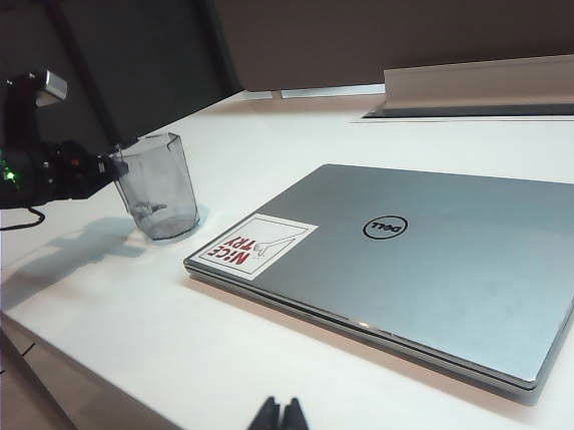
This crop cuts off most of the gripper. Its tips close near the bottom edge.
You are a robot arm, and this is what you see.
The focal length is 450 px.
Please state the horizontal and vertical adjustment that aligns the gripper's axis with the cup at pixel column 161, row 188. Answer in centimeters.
17.6cm left and 12.9cm down.

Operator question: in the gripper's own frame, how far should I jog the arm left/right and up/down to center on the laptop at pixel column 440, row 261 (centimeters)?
9.1cm right and 11.3cm down.

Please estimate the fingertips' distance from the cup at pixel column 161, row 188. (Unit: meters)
About 0.440m.

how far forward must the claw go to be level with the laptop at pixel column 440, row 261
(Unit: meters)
About 0.225m.

